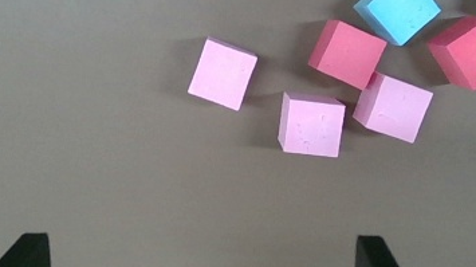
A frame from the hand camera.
What's the left-right separation from the fingertips to the deeper pink foam cube seen at (347, 52)? Reply in plain English.
Approximately 5.3 inches to the right.
Determine the axial distance between the fingertips and the pink block seen at (223, 73). Reply in plain English.
16.2 inches from the fingertips.
how far in front of the tool tip is the deeper pink foam cube seen at (347, 52), along the approach
Reply in plain English.
16.5 inches more.
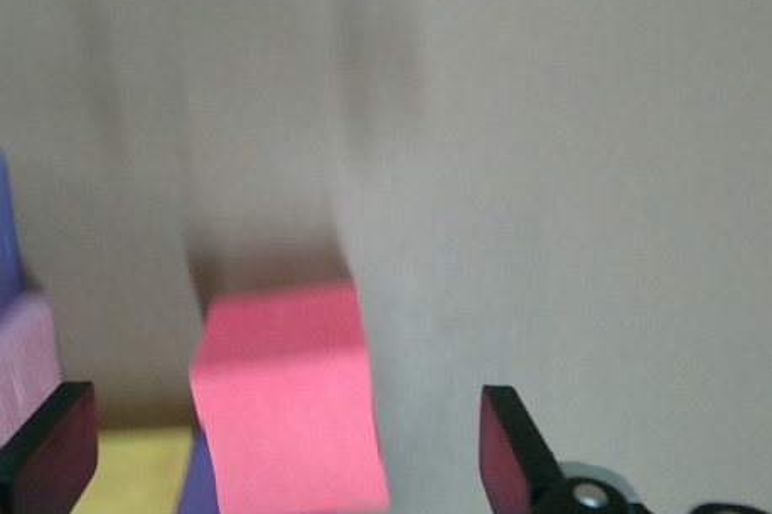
What's the left-right separation from the fingertips to the pink foam block seen at (280, 380)? Reply in plain English.
Approximately 0.2 inches to the left.
Determine the axial distance between the fingertips and the pink foam block seen at (280, 380). Reply in plain English.
1.7 inches from the fingertips.
